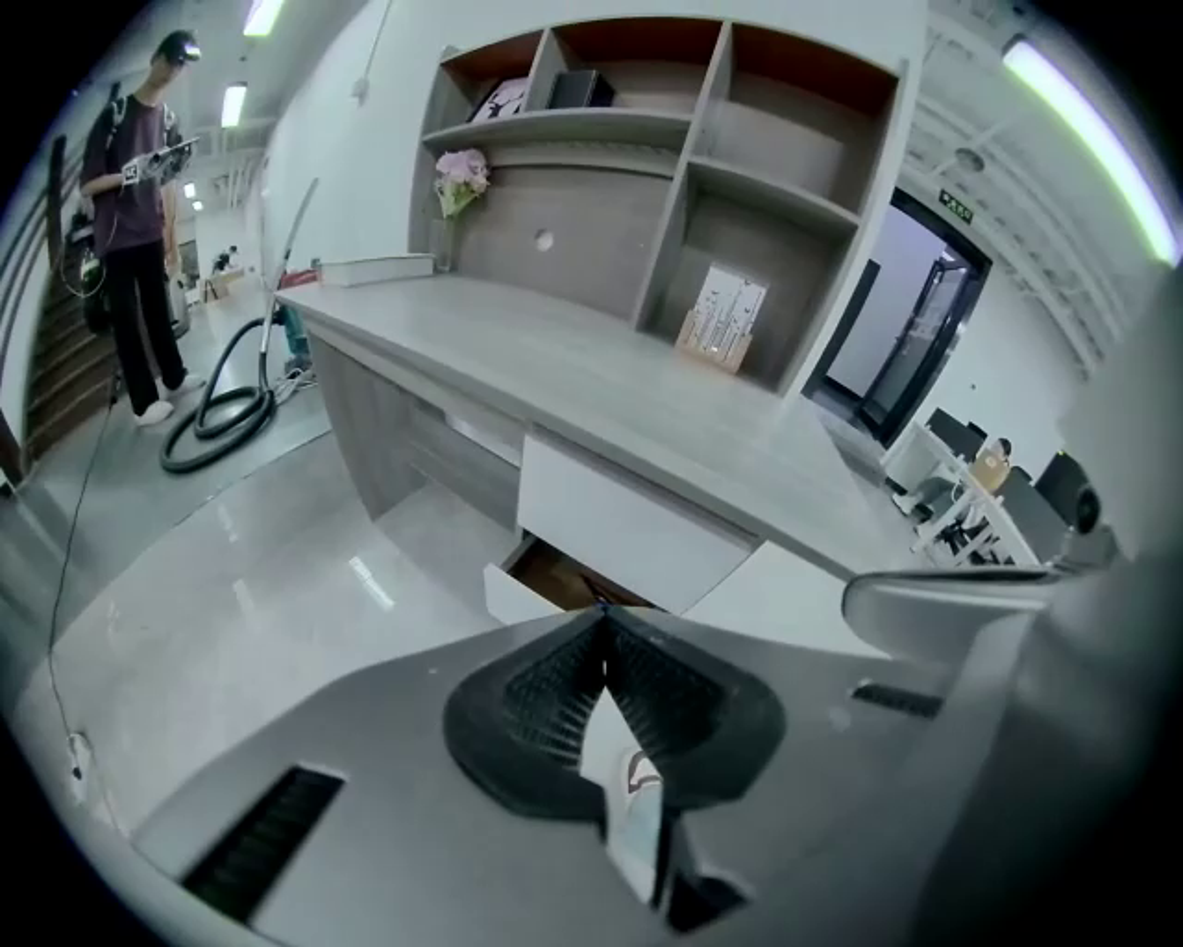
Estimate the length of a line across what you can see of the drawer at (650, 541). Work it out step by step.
True size ≈ 19.7 cm
Edge pixels: (521, 472), (721, 580)
Apparent size = √((721 − 521)² + (580 − 472)²) = 227 px
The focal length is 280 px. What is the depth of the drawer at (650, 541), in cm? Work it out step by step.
Depth = focal length × true size ÷ apparent size = 280 × 19.7 ÷ 227 = 24.3 cm
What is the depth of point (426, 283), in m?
0.422
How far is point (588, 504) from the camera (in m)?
0.233
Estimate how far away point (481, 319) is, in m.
0.289
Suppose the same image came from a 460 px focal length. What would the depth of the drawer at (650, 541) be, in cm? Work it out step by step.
Depth = focal length × true size ÷ apparent size = 460 × 19.7 ÷ 227 = 39.9 cm
